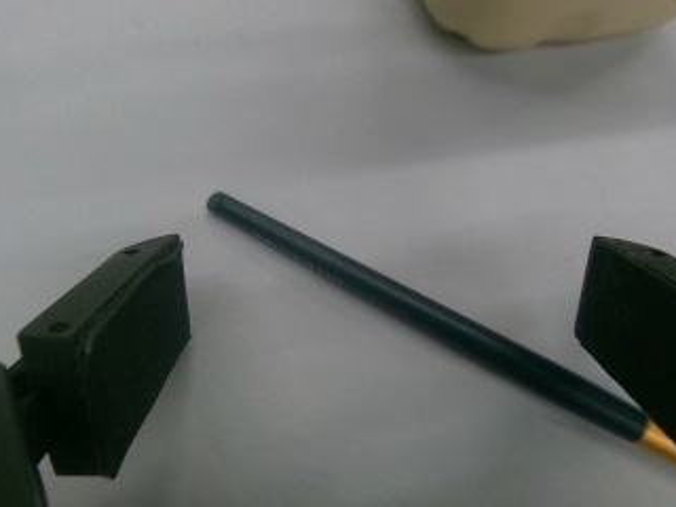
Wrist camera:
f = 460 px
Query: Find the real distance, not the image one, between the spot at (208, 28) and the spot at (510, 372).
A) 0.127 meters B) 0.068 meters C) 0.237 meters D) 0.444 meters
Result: A
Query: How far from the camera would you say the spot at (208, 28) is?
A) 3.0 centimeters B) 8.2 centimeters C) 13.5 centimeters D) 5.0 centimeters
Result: C
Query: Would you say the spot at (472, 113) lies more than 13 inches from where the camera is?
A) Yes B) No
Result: B
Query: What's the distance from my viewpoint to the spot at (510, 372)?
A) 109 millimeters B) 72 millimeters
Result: A
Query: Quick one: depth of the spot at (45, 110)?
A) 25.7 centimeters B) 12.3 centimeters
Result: B
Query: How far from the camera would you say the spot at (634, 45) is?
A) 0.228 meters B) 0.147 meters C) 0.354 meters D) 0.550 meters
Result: B
